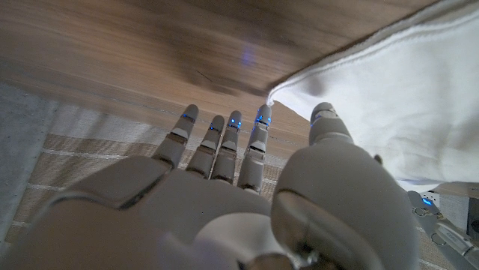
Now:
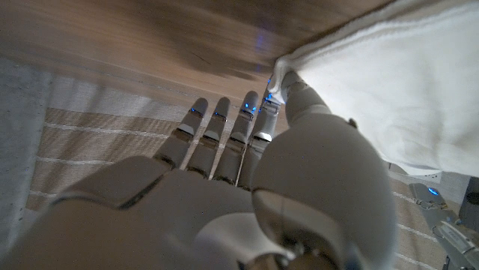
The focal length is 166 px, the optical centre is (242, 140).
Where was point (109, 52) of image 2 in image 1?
[120, 75]
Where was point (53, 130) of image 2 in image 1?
[50, 156]
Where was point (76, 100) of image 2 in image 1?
[78, 126]
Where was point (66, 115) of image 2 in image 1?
[65, 141]
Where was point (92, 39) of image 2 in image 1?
[106, 62]
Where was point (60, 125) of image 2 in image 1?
[58, 151]
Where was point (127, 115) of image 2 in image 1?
[126, 141]
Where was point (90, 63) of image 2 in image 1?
[98, 88]
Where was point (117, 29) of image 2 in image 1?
[132, 51]
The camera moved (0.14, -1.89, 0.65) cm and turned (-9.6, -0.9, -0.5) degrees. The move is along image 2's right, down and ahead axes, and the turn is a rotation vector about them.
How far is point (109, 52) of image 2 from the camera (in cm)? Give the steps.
Same point in image 1: (120, 75)
Lens distortion: small, but non-square pixels can throw off triangulation
Depth ≈ 19.5 cm
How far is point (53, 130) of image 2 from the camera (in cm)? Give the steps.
Same point in image 1: (50, 156)
Lens distortion: small
With the camera's turn undone = (50, 156) rotated by (9.6, 0.9, 0.5) degrees = (56, 126)
Disparity in y = 126 − 130 = -4 px, too small to triangulate
Depth ≈ 56.2 cm
